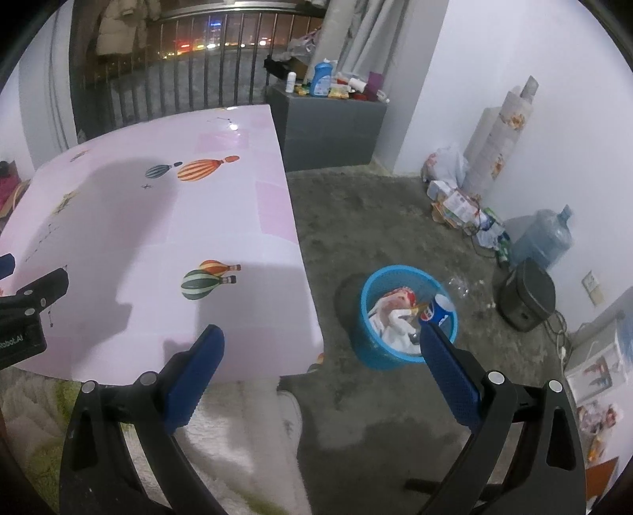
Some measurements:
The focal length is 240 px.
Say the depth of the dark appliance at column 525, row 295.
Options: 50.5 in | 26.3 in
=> 26.3 in
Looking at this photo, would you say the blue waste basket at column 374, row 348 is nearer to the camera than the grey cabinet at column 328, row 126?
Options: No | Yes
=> Yes
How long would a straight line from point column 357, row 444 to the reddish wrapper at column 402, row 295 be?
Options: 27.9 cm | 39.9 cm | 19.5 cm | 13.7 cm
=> 39.9 cm
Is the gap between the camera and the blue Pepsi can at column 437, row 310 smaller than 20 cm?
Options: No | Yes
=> No
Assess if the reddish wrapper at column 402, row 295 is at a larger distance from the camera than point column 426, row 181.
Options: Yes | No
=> No
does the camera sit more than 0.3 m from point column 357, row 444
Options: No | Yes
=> Yes
